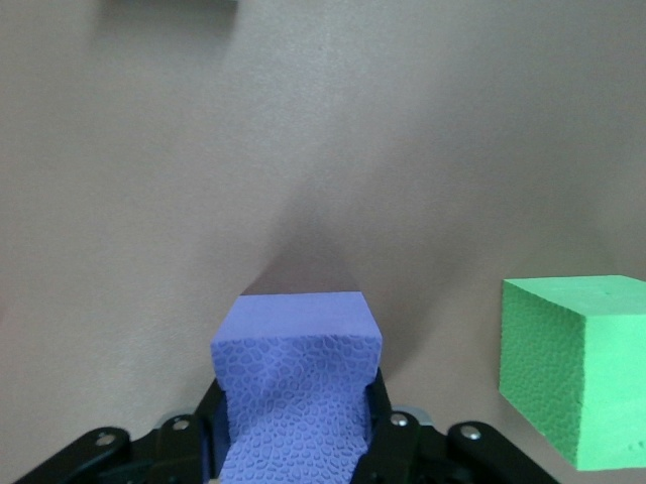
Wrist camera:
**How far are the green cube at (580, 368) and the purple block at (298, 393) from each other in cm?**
10.3 cm

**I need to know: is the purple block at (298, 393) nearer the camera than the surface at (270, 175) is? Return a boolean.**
True

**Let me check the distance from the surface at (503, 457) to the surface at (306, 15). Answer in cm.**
18.1 cm

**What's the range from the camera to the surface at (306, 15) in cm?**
17.4 cm

